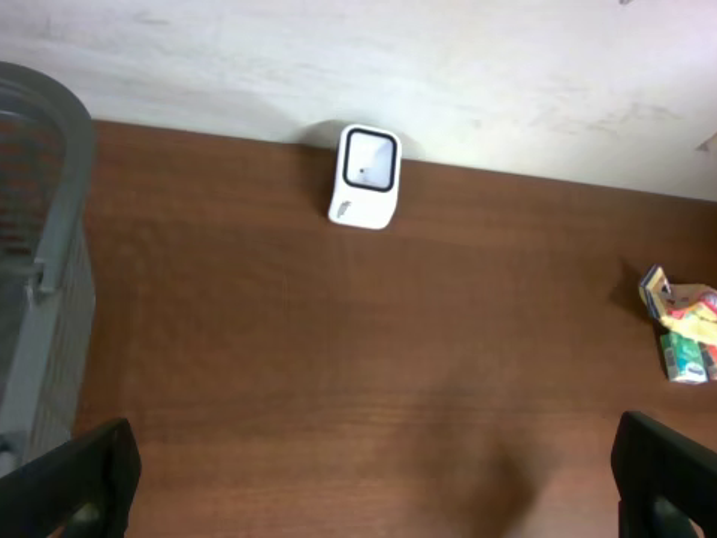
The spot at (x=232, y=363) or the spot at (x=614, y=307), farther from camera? The spot at (x=614, y=307).
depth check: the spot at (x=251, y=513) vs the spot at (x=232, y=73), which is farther The spot at (x=232, y=73).
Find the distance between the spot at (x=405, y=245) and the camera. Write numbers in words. Seven hundred twenty-two millimetres.
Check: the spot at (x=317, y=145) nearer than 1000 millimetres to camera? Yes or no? Yes.
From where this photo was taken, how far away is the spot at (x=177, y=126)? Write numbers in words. Seven hundred six millimetres.
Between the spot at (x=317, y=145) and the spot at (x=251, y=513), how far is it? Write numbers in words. Five hundred fourteen millimetres.
